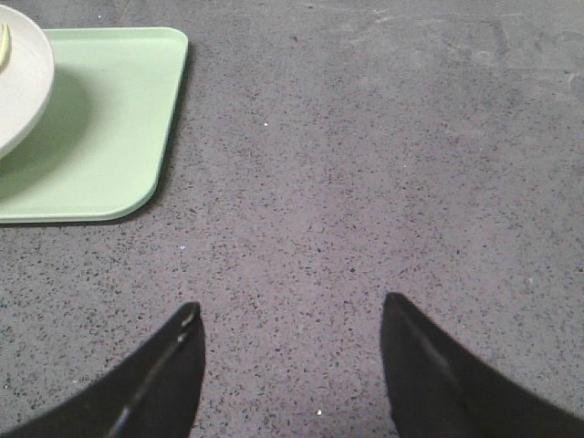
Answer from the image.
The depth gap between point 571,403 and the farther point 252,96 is 18.8 centimetres.
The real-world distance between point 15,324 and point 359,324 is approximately 20.9 centimetres.
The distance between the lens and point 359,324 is 27.1 centimetres.
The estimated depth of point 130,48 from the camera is 48.1 centimetres.
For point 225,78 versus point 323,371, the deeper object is point 225,78.
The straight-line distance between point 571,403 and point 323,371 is 13.2 centimetres.
